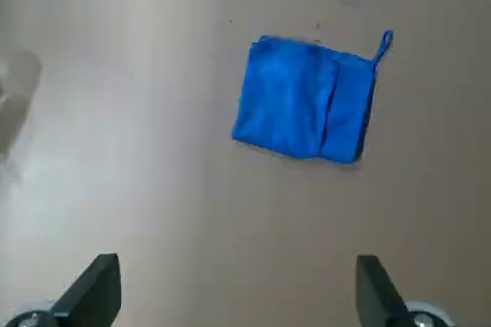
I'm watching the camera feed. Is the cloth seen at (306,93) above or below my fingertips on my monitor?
The cloth seen at (306,93) appears above the fingertips in the picture.
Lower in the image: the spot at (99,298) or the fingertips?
In the image, the spot at (99,298) appears lower than the fingertips.
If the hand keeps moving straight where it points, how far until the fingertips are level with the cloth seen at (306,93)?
Something like 15.1 inches.
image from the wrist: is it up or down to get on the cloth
The gripper should go up.
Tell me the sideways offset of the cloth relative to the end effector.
That's 2.5 inches to the right.
